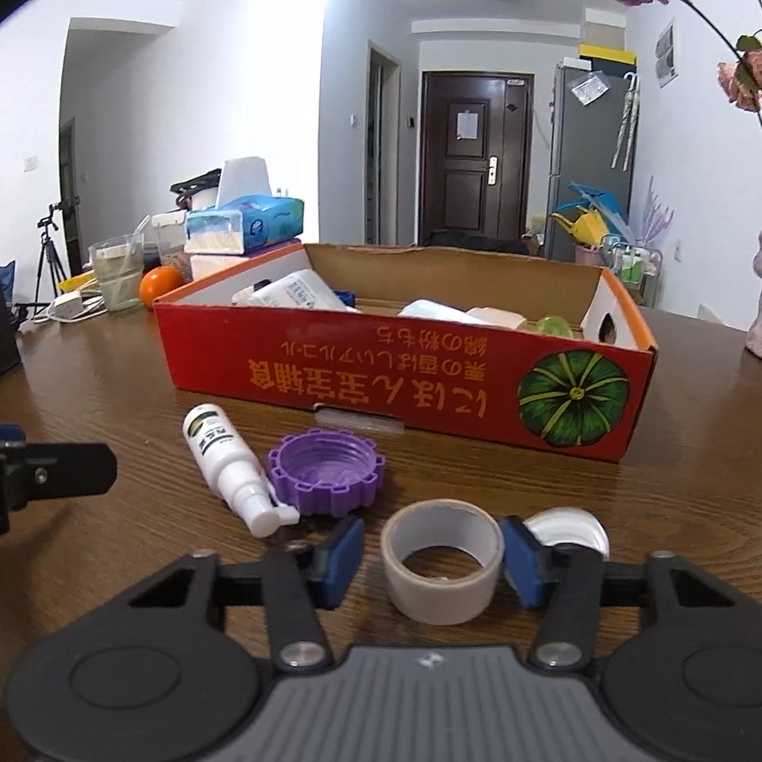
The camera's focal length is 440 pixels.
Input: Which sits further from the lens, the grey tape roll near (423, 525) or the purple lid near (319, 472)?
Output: the purple lid
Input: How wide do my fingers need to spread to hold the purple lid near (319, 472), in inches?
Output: approximately 2.1 inches
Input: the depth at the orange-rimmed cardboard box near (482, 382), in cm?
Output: approximately 23.1 centimeters
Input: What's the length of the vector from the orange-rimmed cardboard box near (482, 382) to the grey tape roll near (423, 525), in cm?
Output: approximately 9.9 centimeters
